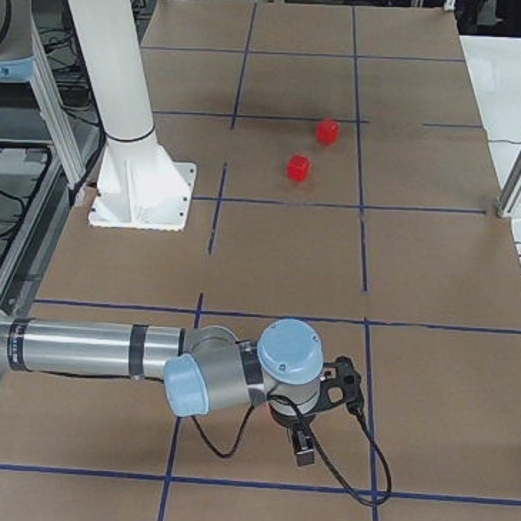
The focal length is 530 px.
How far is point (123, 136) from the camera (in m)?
1.261
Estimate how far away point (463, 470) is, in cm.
103.5
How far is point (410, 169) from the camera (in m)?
1.565
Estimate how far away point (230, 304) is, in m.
1.267
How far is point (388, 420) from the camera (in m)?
1.093
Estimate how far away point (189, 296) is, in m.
1.286
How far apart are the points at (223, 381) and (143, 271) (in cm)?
78.2
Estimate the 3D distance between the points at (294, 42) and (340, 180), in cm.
81.3
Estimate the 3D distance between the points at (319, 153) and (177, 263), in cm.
59.9
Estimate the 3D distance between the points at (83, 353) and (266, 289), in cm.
63.4
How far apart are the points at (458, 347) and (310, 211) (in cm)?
55.0
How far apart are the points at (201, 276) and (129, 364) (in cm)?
61.0
